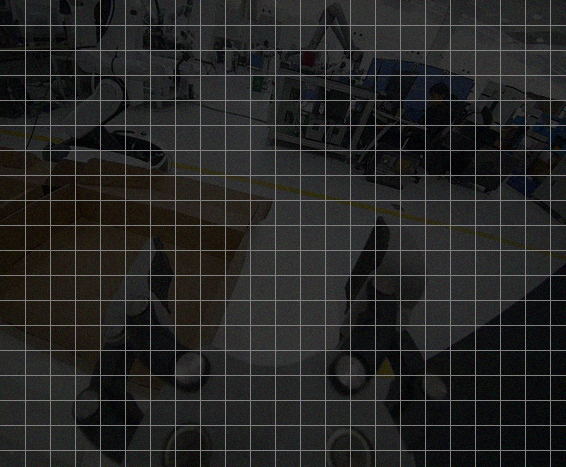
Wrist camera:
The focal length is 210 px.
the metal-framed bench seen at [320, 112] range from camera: 300 cm
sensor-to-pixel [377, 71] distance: 265 cm
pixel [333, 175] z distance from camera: 247 cm
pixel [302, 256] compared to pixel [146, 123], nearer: pixel [302, 256]
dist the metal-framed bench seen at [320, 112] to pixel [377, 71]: 87 cm
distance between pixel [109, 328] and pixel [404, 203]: 263 cm
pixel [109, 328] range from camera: 8 cm
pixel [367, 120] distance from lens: 281 cm
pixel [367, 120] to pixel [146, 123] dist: 286 cm
